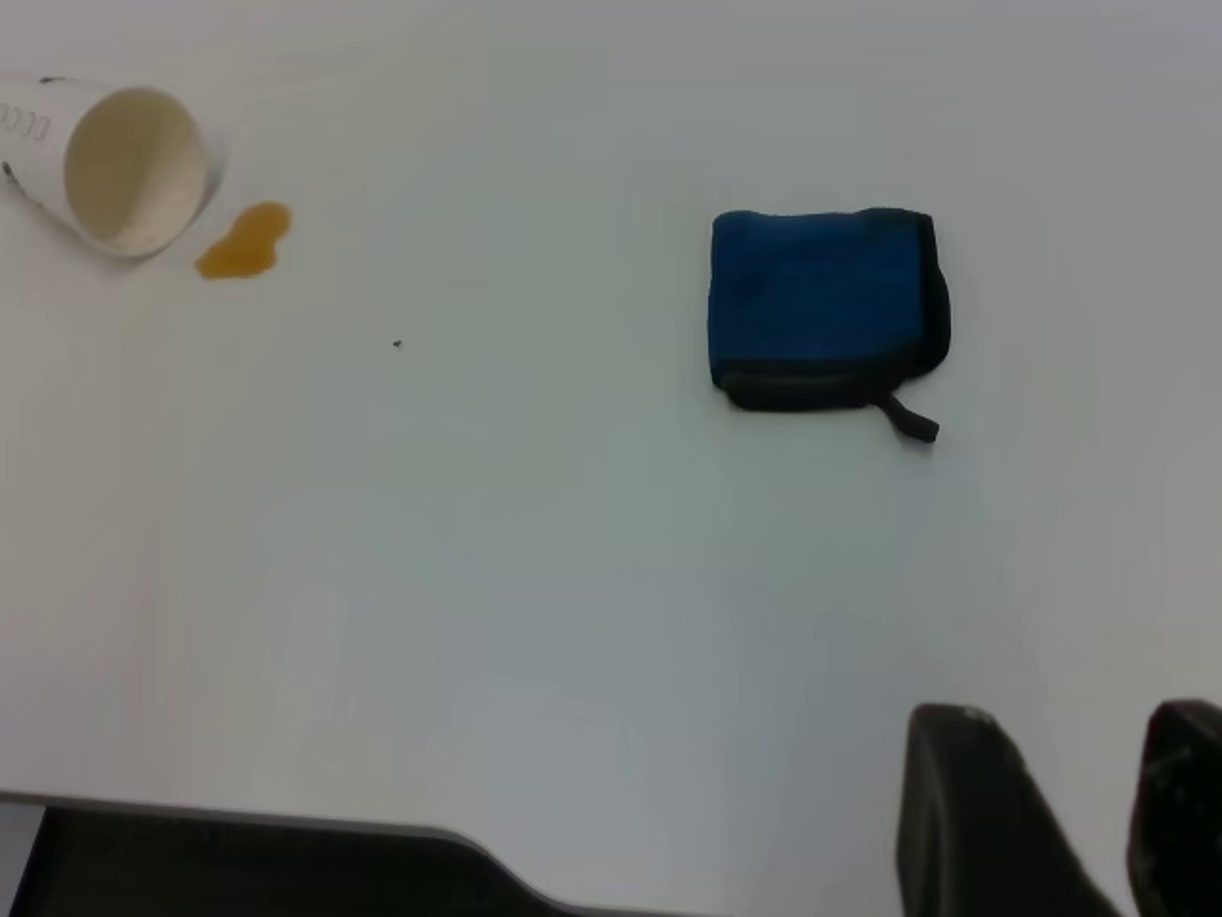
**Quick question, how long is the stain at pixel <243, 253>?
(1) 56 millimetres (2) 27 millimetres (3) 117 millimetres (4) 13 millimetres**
1

